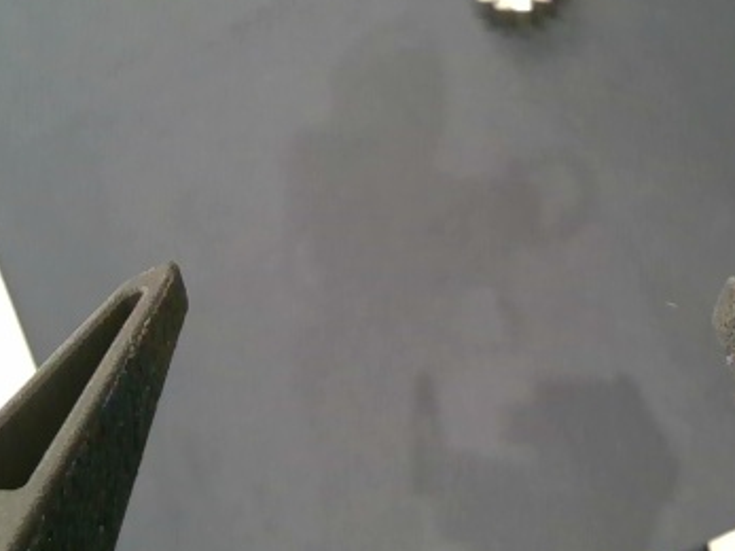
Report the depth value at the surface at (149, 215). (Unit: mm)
approximately 424 mm
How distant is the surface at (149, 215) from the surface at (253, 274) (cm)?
approximately 7.7 cm
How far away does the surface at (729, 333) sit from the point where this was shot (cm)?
approximately 12.1 cm
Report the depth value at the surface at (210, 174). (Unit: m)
approximately 0.418 m
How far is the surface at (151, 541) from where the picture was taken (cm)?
approximately 40.1 cm
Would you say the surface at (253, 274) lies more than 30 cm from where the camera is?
yes
